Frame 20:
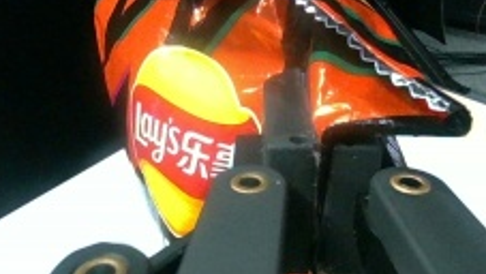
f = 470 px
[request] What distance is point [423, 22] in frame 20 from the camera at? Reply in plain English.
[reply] Looks like 149.3 centimetres.
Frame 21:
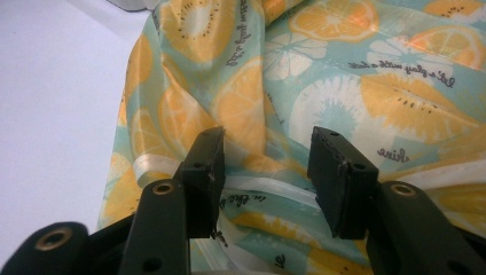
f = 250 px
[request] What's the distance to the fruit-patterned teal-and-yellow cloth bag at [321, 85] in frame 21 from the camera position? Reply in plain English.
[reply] About 11.8 centimetres.
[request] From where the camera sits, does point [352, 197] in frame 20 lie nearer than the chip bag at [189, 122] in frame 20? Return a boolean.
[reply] true
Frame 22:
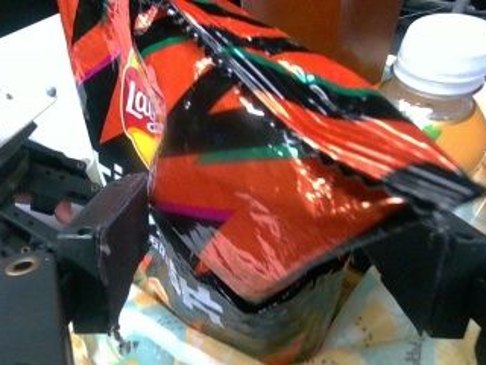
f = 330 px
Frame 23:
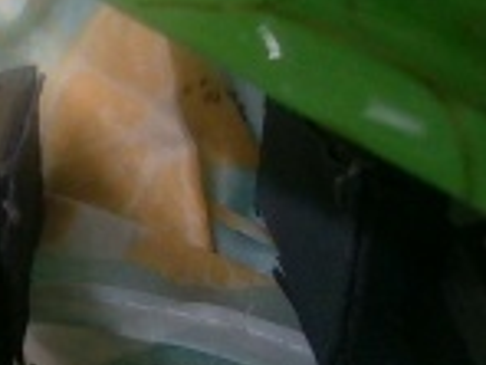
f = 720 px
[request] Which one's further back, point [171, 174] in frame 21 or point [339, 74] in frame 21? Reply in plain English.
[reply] Point [339, 74] in frame 21.
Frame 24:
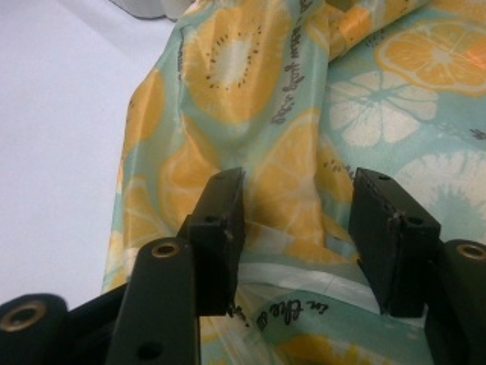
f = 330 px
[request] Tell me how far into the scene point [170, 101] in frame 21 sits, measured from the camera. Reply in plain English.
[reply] Estimated at 10.1 centimetres.
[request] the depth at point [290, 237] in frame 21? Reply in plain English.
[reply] Its depth is about 8.6 centimetres.
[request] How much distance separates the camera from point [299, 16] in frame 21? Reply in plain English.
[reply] It's about 15.9 centimetres away.
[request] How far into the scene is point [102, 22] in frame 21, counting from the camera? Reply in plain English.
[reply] Maybe 21.1 centimetres.
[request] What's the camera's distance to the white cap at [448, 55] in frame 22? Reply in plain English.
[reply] I'd estimate 11.6 centimetres.
